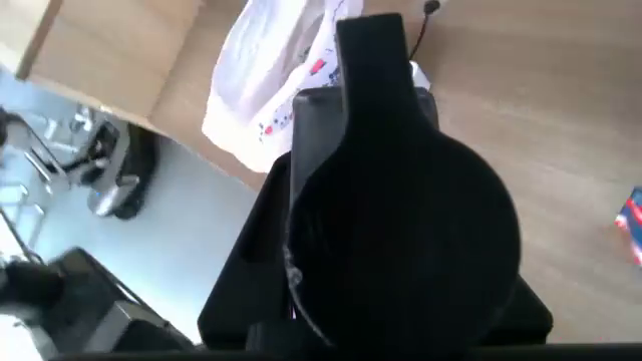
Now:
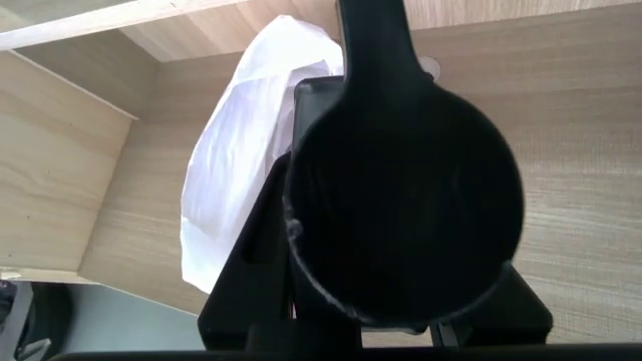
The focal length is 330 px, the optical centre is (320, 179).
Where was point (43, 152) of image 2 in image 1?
[131, 20]
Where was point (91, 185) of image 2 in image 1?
[164, 54]
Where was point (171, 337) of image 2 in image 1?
[221, 198]
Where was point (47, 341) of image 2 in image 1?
[137, 179]
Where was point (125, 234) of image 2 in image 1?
[182, 97]
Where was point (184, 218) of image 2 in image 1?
[213, 88]
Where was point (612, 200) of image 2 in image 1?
[533, 144]
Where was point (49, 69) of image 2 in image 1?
out of view
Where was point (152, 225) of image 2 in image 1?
[201, 94]
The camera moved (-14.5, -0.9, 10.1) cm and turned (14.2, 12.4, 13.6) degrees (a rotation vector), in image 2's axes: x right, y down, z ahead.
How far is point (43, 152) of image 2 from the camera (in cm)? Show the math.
Match in image 1: (131, 20)
Lens distortion: small
Without the rotation = (131, 20) rotated by (-14.2, -12.4, -13.6) degrees = (13, 154)
Shift in x = 13 − 43 = -30 px
Pixels from centre = 13 − 320 = -307 px
Depth = (focal length × move right − pixels from centre × move ahead) ÷ shift = (330 × (-14.5) − (-307) × 10.1) ÷ (-30) = (-4785 − (-3100.7)) ÷ (-30) = -1684.3 ÷ (-30) = 56.1 cm
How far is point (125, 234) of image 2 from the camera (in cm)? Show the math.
Match in image 1: (182, 97)
Lens distortion: small
Without the rotation = (182, 97) rotated by (-14.2, -12.4, -13.6) degrees = (84, 222)
Shift in x = 84 − 125 = -41 px
Pixels from centre = 84 − 320 = -236 px
Depth = (focal length × move right − pixels from centre × move ahead) ÷ shift = (330 × (-14.5) − (-236) × 10.1) ÷ (-41) = (-4785 − (-2383.6)) ÷ (-41) = -2401.4 ÷ (-41) = 58.6 cm
